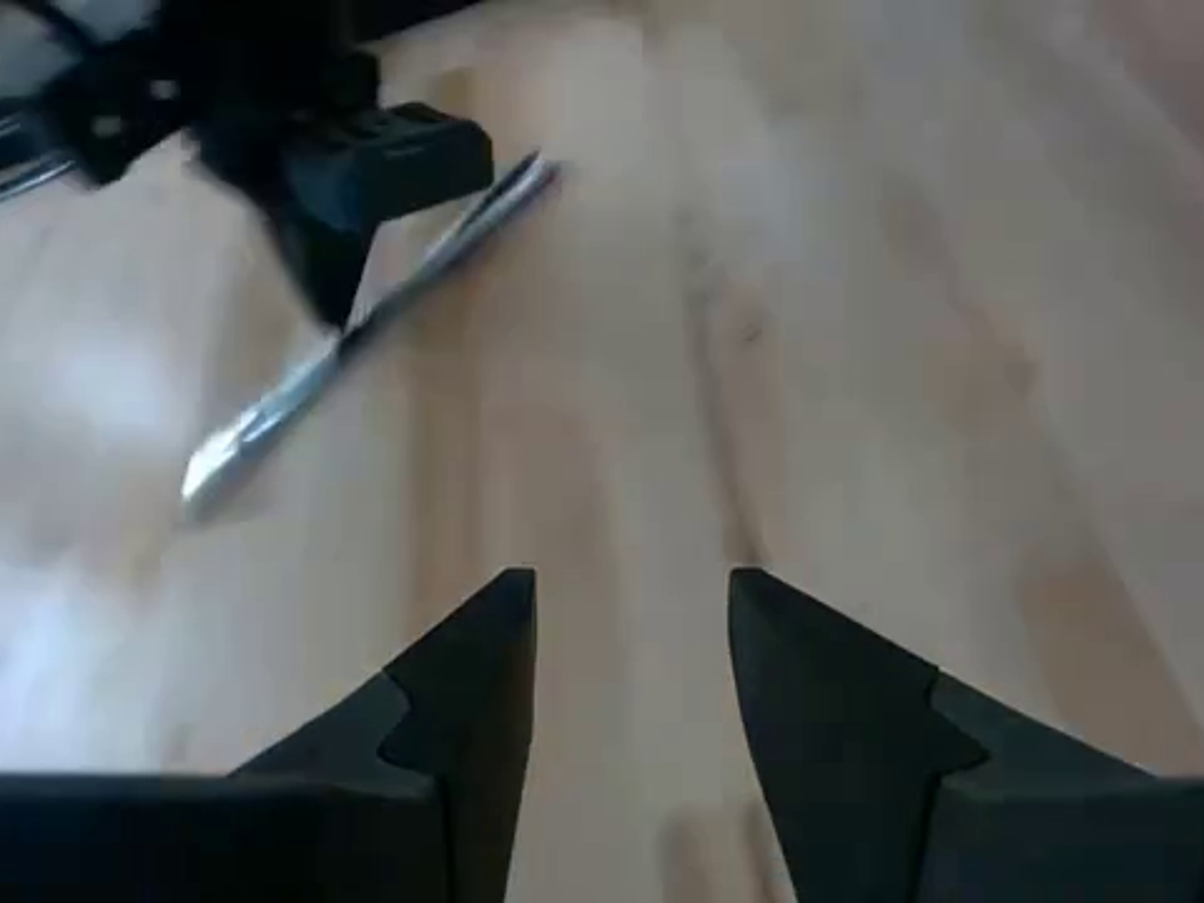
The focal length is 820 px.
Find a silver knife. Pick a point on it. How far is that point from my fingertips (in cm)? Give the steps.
Where the fingertips would meet: pixel (643, 600), depth ≈ 11.0 cm
Silver knife: pixel (362, 327), depth ≈ 34.7 cm
Ahead = object depth - fingertip depth = 34.7 - 11.0 = 23.7 cm
Right of the fingertips ≈ -9.8 cm
Down from the fingertips ≈ -7.5 cm
Straight-line distance = √(ahead² + right² + down²) = √(23.7² + (-9.8)² + (-7.5)²) = 26.7 cm
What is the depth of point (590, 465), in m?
0.276
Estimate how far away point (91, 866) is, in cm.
3.6
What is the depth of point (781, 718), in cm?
8.6
